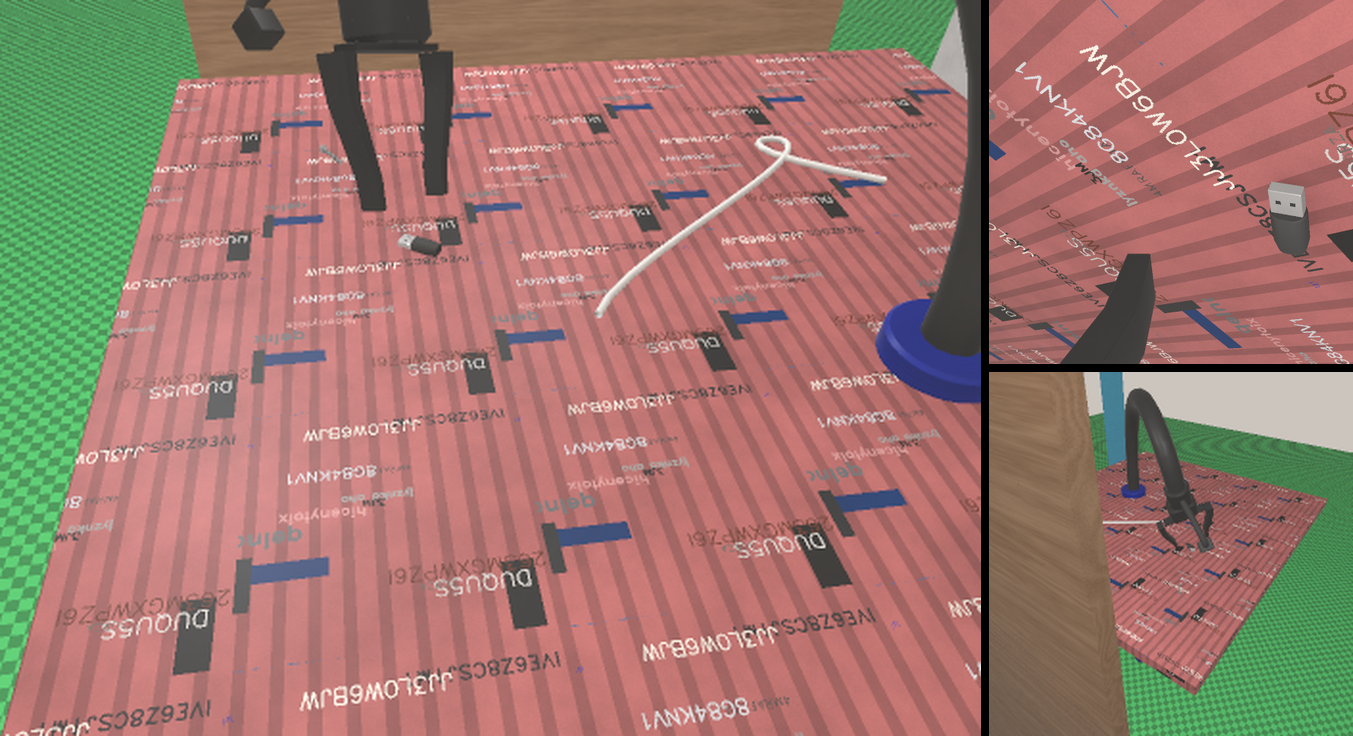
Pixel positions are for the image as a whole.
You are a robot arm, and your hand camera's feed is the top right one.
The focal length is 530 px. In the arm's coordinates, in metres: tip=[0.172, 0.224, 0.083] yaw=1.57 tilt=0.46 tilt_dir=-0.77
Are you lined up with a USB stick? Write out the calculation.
USB stick: at (1289, 218)
Going straight down, the gripper lands at: (1307, 188)
Gap right in the picture ≈ -0.004 m
Gap up in the picture ≈ -0.009 m
Picture right, in the arm's axes = (cos(yaw), sin(yaw)) = (cos(1.57), sin(1.57)) = (0.001, 1.000)
Picture up, in the arm's axes = (-sin(yaw), cos(yaw)) = (-1.000, 0.001)
Move = gap right * picture right + gap up * picture up = -0.004 * (0.001, 1.000) + (-0.009) * (-1.000, 0.001) = (0.009, -0.004) m
Goal = tip + move = (0.172, 0.224) + (0.009, -0.004) = (0.181, 0.220) m
Distance to move = sqrt(0.009^2 + (-0.004)^2) = 0.010 m
Lined up (within 0.02 m)? 0.010 < 0.02, so yes
